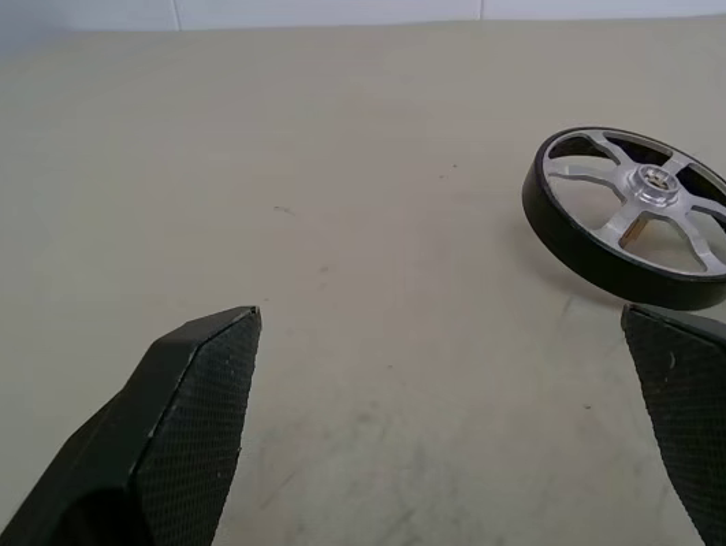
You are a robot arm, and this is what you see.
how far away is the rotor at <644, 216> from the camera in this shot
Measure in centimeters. 19.3 centimeters
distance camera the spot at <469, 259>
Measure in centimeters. 21.8 centimeters
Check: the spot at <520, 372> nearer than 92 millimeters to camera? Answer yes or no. No
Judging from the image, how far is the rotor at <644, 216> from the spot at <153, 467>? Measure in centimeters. 18.8 centimeters
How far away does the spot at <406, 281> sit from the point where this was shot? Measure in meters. 0.207 meters
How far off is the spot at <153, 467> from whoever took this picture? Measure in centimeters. 6.1 centimeters
